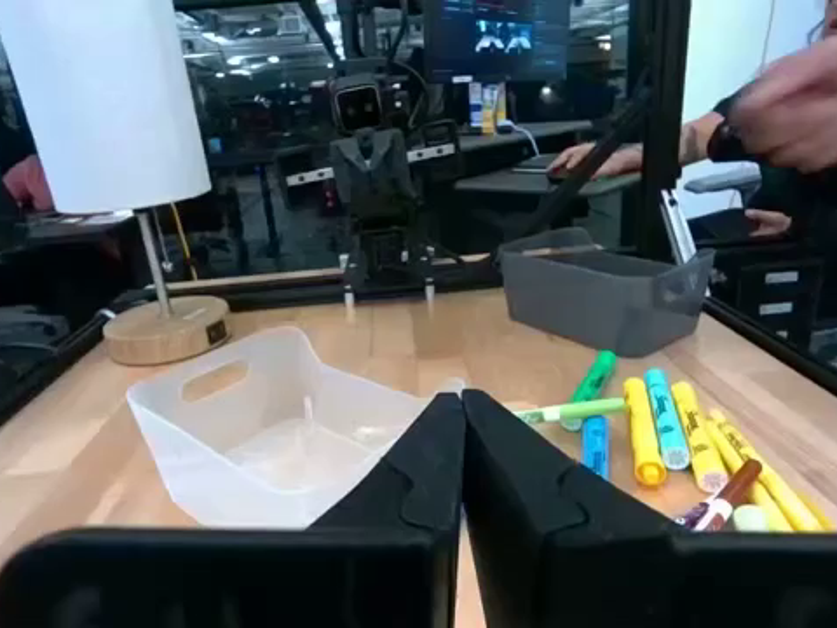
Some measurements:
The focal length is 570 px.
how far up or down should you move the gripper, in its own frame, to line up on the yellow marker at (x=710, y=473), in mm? Down 162 mm
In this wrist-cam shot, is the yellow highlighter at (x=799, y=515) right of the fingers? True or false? True
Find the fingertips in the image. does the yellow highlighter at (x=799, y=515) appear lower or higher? Lower
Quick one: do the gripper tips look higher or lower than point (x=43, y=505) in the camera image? Higher
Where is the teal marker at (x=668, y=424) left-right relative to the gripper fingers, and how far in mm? Right 174 mm
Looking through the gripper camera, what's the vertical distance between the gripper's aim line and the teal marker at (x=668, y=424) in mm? Down 153 mm
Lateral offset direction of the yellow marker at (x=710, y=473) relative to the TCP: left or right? Right
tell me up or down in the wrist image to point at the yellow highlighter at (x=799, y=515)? Down
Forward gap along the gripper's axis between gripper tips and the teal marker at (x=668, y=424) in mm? Roughly 259 mm
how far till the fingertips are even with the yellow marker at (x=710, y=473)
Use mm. Roughly 211 mm
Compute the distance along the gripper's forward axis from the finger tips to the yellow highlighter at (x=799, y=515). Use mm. Roughly 165 mm
